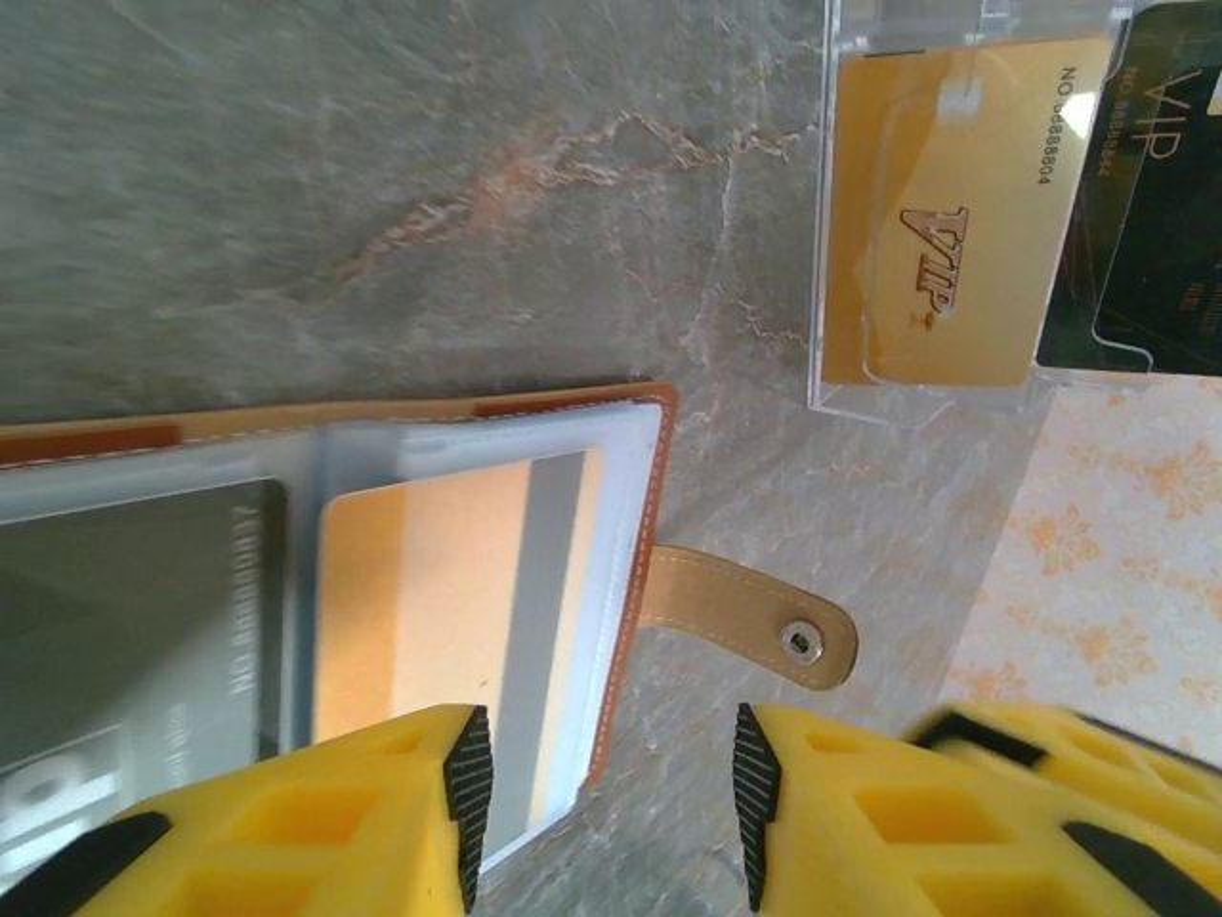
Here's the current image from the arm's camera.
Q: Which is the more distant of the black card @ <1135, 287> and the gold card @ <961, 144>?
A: The black card is further away.
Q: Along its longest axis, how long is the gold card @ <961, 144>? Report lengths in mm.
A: Roughly 83 millimetres at its longest.
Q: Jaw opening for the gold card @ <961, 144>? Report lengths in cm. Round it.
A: Just about 5 centimetres.
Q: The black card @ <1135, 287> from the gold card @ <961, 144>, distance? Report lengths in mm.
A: I'd say 72 millimetres.
